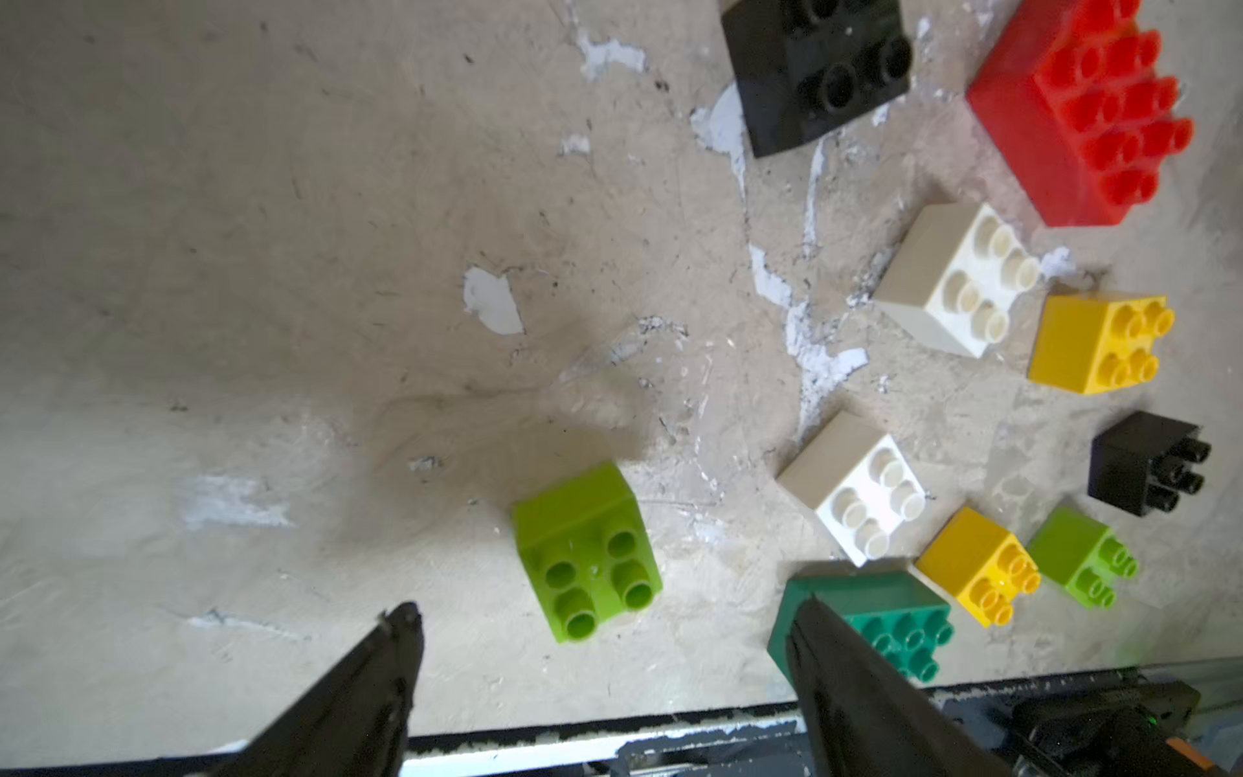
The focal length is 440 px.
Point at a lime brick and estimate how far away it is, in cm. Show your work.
Location: (584, 548)
Endpoints: (530, 580), (646, 529)
Apparent size = √((646 - 530)² + (580 - 529)²) = 127 px
True size ≈ 3.1 cm
Depth = focal length · true size / apparent size = 440 · 3.1 / 127 = 10.7 cm
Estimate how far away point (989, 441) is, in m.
0.179
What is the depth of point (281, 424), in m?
0.099
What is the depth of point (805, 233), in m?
0.128
